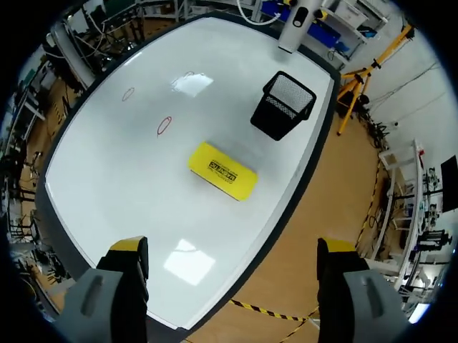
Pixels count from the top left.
<question>width of the eraser? Round it.</question>
<answer>To fit around the eraser, the fingers should spread 5 cm.</answer>
